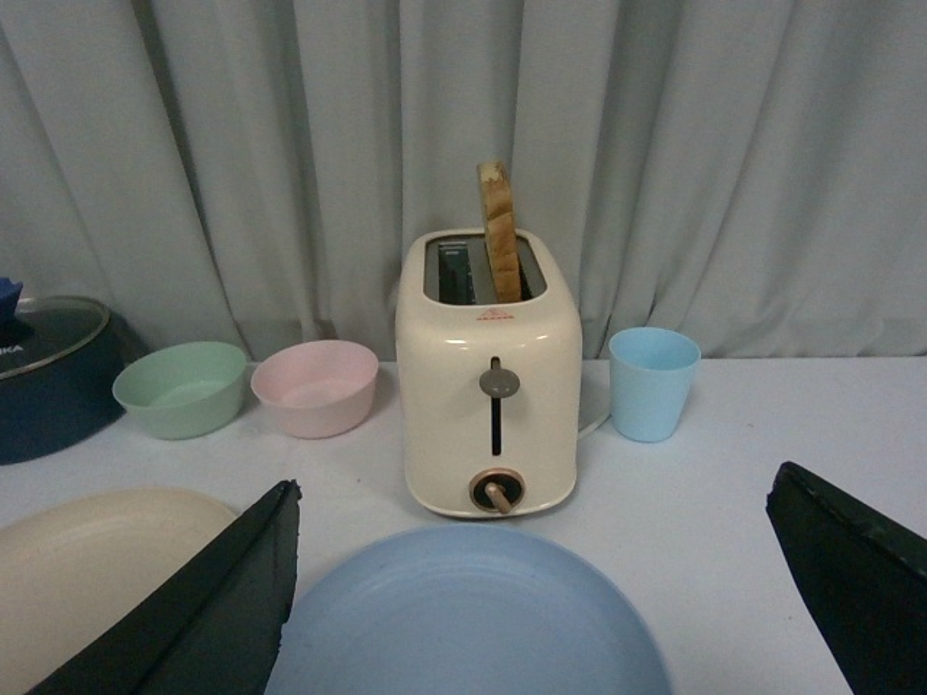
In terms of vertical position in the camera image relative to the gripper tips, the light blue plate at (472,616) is further down.
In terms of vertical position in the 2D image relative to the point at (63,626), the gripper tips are further up.
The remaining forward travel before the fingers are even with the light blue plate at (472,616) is 15 cm.
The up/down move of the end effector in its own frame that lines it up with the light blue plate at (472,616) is 25 cm down.
